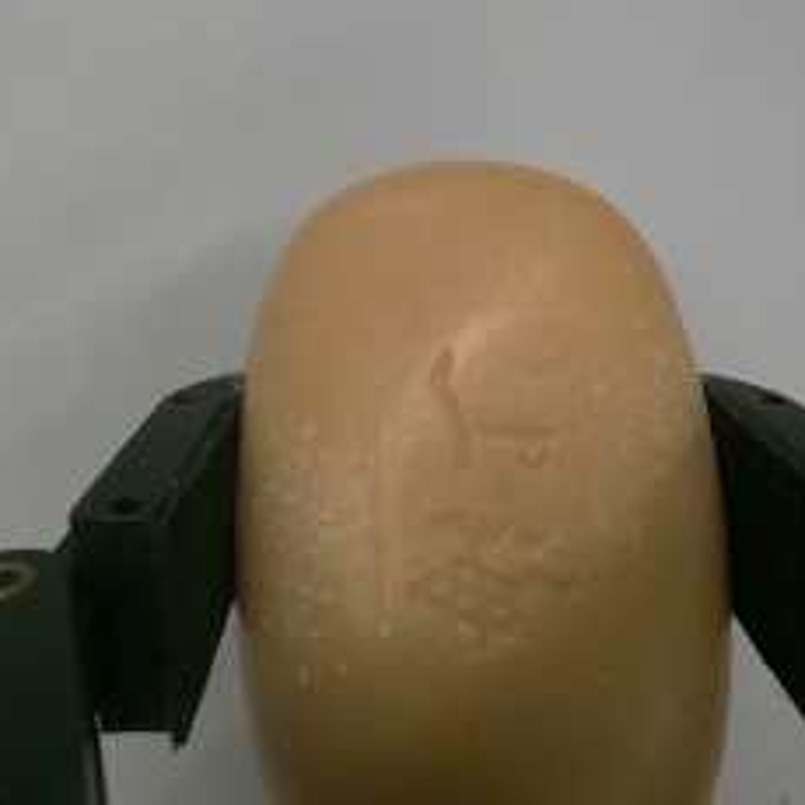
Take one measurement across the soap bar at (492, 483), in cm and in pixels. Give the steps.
Physical size ≈ 5.3 cm
Edge pixels: (239, 483), (715, 483)
Size in the image = 715 - 239 = 476 px
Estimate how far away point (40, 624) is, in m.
0.061
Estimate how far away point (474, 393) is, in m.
0.079
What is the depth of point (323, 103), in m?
0.170
